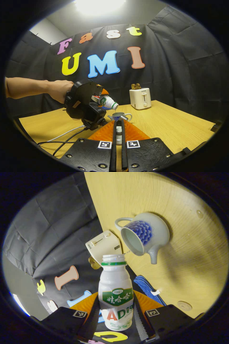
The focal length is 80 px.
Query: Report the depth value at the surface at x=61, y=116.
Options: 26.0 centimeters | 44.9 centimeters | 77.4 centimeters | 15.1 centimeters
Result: 44.9 centimeters
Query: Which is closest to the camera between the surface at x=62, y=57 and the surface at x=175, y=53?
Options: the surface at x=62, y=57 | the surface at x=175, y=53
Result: the surface at x=175, y=53
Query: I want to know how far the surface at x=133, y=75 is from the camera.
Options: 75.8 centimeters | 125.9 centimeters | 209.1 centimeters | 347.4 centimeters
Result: 75.8 centimeters
